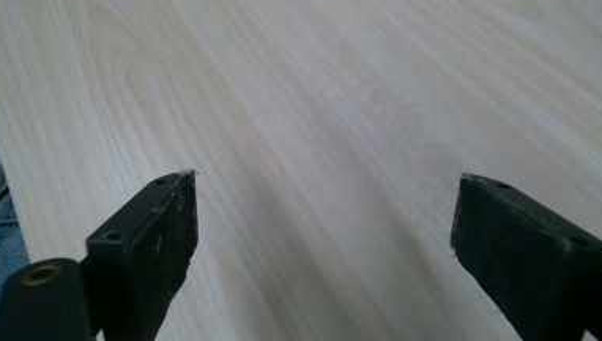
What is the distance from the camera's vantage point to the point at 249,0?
0.566 feet

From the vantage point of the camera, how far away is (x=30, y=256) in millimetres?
138

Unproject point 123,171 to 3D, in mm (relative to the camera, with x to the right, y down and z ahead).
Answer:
(-78, 0, 147)

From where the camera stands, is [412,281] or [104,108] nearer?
[412,281]

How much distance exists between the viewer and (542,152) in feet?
0.431

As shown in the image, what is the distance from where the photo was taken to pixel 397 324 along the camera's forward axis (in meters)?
0.117

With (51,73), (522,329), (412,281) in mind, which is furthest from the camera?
(51,73)

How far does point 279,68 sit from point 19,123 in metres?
0.131

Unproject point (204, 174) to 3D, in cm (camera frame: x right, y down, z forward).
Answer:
(-4.1, 0.2, 14.3)

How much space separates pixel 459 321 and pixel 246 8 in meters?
0.164

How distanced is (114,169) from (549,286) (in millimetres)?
155

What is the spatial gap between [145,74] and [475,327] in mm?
173

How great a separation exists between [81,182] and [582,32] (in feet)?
0.737

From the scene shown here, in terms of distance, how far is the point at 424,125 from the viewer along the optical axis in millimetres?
140

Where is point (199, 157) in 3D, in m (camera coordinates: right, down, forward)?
(-0.044, -0.006, 0.145)

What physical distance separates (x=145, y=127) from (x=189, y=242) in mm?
85

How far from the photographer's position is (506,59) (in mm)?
146

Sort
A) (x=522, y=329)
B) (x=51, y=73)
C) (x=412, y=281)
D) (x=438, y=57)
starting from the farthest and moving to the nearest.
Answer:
(x=51, y=73) → (x=438, y=57) → (x=412, y=281) → (x=522, y=329)

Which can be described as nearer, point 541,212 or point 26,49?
point 541,212

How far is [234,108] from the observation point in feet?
0.499

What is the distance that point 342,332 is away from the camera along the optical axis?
118mm

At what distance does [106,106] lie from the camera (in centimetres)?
16.0

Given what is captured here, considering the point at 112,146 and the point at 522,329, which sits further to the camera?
the point at 112,146
